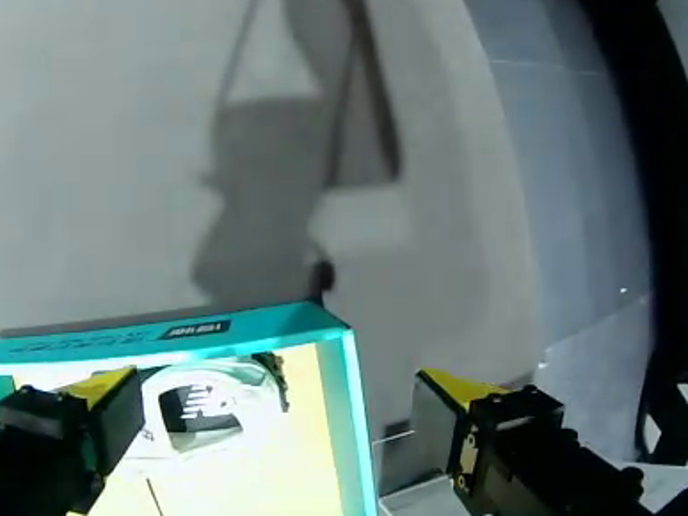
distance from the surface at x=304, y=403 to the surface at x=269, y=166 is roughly 24.4 centimetres
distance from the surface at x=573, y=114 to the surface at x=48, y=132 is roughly 188.2 centimetres
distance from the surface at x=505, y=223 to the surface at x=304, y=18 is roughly 33.8 centimetres
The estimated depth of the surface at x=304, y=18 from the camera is 37.0 centimetres.
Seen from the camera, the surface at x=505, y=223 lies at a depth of 42.9 centimetres.
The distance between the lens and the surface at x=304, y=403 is 36.7 centimetres.
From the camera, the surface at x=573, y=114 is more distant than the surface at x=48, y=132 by 113.0 centimetres.
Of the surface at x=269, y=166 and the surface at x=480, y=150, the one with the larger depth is the surface at x=480, y=150.
